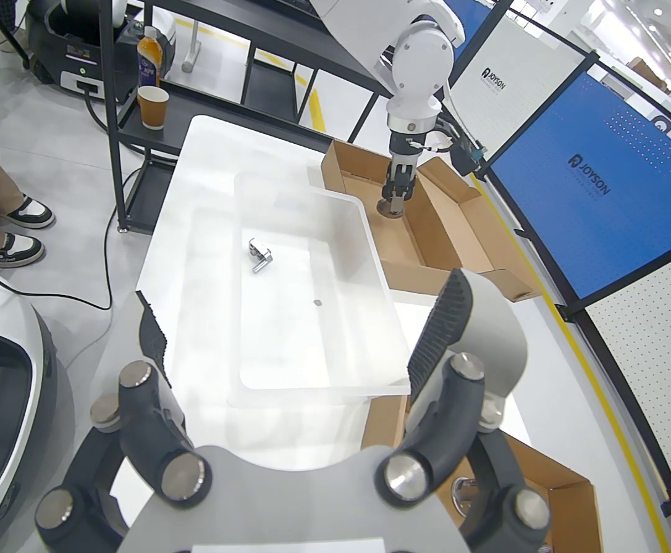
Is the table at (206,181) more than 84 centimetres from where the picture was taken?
nope
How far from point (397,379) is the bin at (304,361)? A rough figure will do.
11 centimetres
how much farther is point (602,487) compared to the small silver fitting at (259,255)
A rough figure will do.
78 centimetres
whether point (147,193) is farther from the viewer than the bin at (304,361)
yep
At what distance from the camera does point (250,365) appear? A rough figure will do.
33 centimetres
